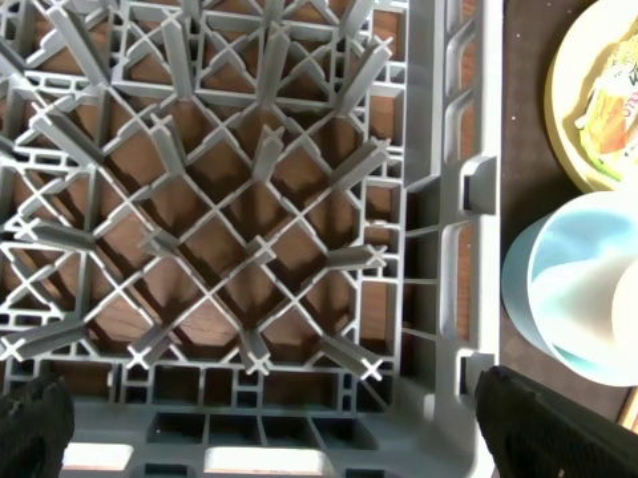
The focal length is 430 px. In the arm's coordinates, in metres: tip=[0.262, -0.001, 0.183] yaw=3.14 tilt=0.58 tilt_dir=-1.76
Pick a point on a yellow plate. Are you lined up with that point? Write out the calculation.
Yellow plate: at (605, 25)
Spot straight below the gripper: (232, 325)
Offset right in the image ≈ 0.271 m
Offset up in the image ≈ 0.220 m
Image right, in the arm's axes = (cos(yaw), sin(yaw)) = (cos(3.14), sin(3.14)) = (-1.000, 0.002)
Image up, in the arm's axes = (-sin(yaw), cos(yaw)) = (-0.002, -1.000)
Move = offset right * image right + offset up * image up = 0.271 * (-1.000, 0.002) + 0.220 * (-0.002, -1.000) = (-0.271, -0.219) m
New position = tip + move = (0.262, -0.001) + (-0.271, -0.219) = (-0.009, -0.220) m
Distance to move = sqrt((-0.271)^2 + (-0.219)^2) = 0.348 m
Lined up (within 0.02 m)? 0.348 >= 0.02, so no
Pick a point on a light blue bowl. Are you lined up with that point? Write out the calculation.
Light blue bowl: at (602, 226)
Spot straight below the gripper: (232, 325)
Offset right in the image ≈ 0.249 m
Offset up in the image ≈ 0.068 m
Image right, in the arm's axes = (cos(yaw), sin(yaw)) = (cos(3.14), sin(3.14)) = (-1.000, 0.002)
Image up, in the arm's axes = (-sin(yaw), cos(yaw)) = (-0.002, -1.000)
Move = offset right * image right + offset up * image up = 0.249 * (-1.000, 0.002) + 0.068 * (-0.002, -1.000) = (-0.249, -0.068) m
New position = tip + move = (0.262, -0.001) + (-0.249, -0.068) = (0.013, -0.069) m
Distance to move = sqrt((-0.249)^2 + (-0.068)^2) = 0.258 m
Lined up (within 0.02 m)? 0.258 >= 0.02, so no
